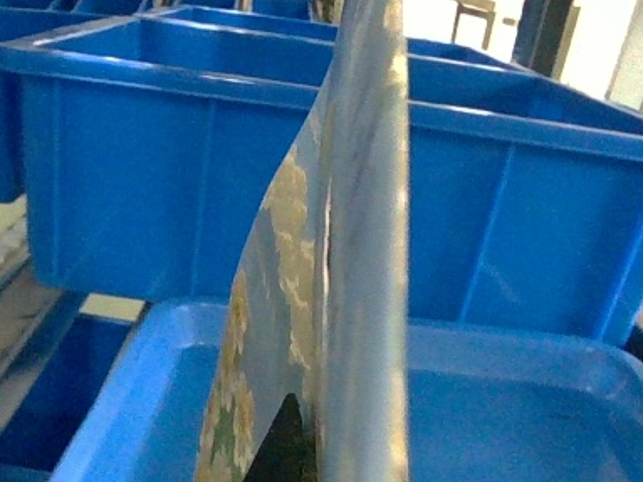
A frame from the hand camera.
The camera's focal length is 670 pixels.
Could you estimate how far the spot at pixel (486, 69) is from the camera? Spell it out.
Answer:
seven hundred sixty-five millimetres
Which would the camera see as farther away: the spot at pixel (170, 151) or the spot at pixel (638, 301)?
Answer:
the spot at pixel (638, 301)
Depth of the spot at pixel (583, 336) from the viewer? Spell it out.
Answer:
four hundred eighty-two millimetres
How far back from the lens is the spot at pixel (29, 108)? Spell it out.
Answer:
four hundred eight millimetres
Estimate depth: the spot at pixel (546, 345). Spell it out.
Answer:
four hundred sixty-four millimetres
What's the depth to the spot at pixel (244, 110)? Spell it out.
Answer:
four hundred five millimetres
